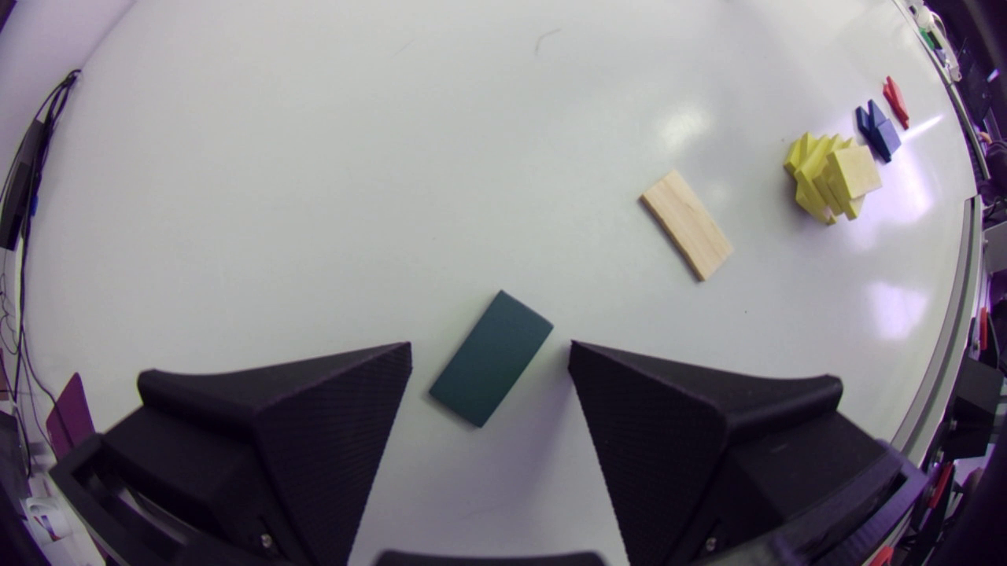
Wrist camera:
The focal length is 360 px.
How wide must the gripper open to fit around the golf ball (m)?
Not found.
